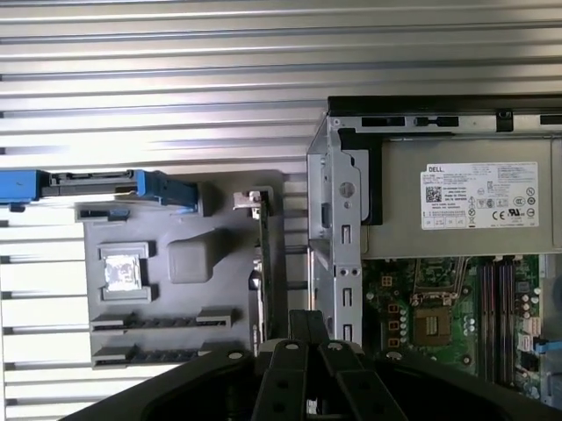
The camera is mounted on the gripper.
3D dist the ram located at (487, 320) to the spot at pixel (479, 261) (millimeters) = 63
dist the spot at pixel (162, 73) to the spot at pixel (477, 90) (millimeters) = 343
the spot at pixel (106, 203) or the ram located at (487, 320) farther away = ram located at (487, 320)
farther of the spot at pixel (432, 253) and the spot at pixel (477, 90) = spot at pixel (477, 90)
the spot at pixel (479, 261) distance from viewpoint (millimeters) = 366
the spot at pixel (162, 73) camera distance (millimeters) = 375
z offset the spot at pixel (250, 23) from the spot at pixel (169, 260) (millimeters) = 137
